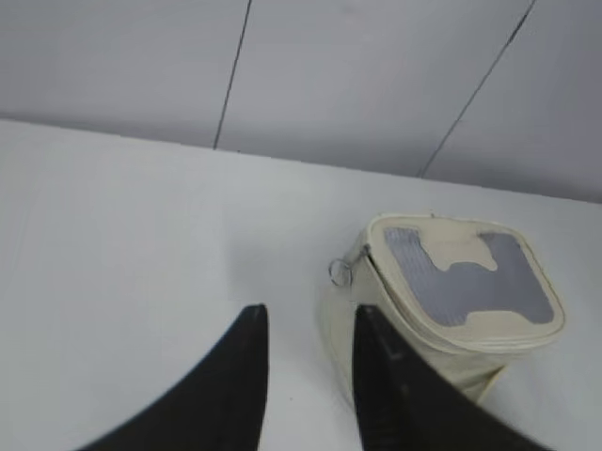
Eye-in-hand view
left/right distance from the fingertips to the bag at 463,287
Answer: Should be 137 mm right.
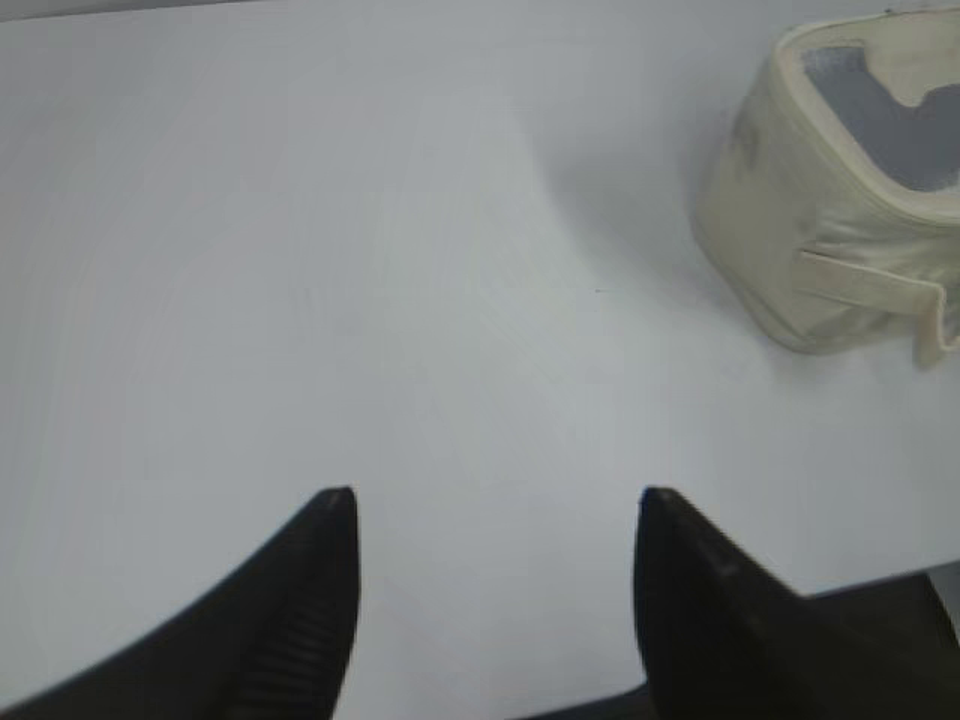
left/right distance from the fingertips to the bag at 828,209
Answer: Should be 176 mm right.
